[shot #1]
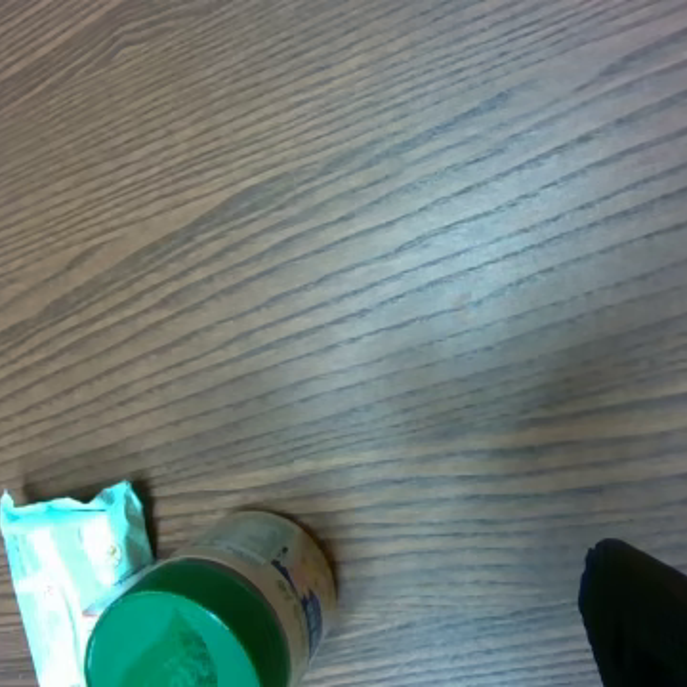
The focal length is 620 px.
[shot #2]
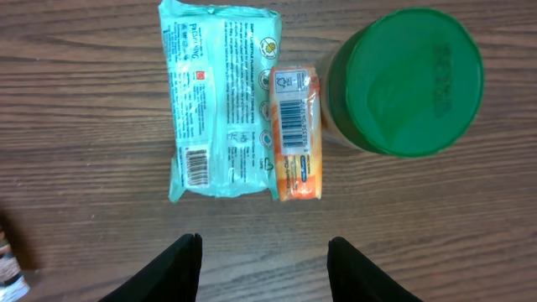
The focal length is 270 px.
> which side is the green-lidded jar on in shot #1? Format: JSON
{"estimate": "left"}
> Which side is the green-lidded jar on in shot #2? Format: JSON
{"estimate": "right"}
